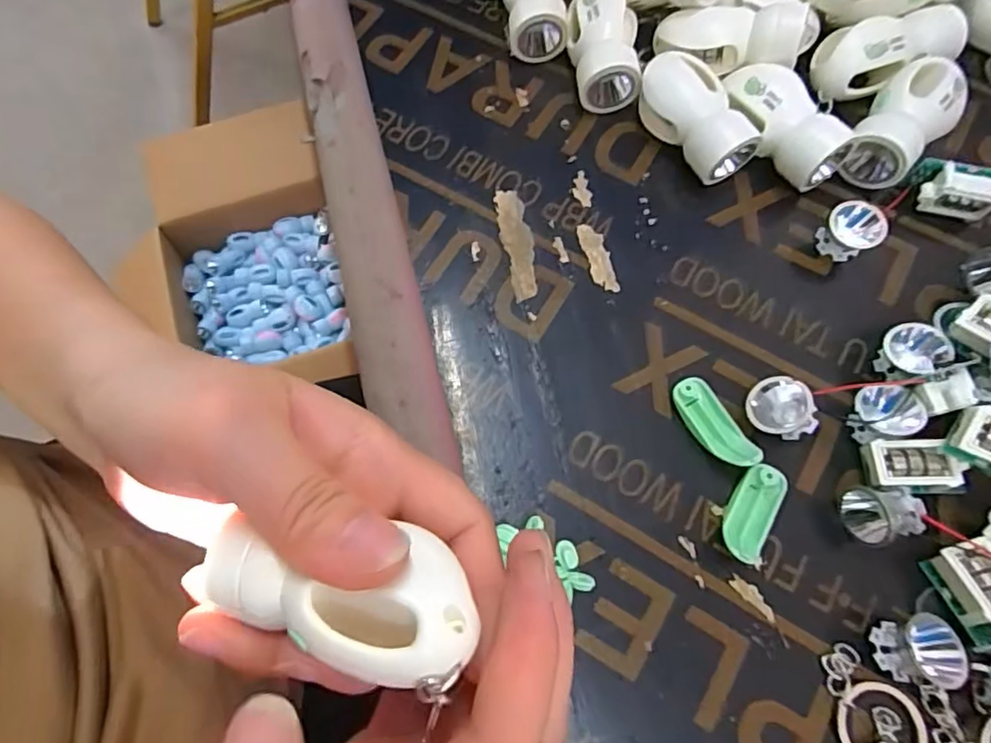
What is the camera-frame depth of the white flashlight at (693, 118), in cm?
28.7
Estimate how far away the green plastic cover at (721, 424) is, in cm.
24.5
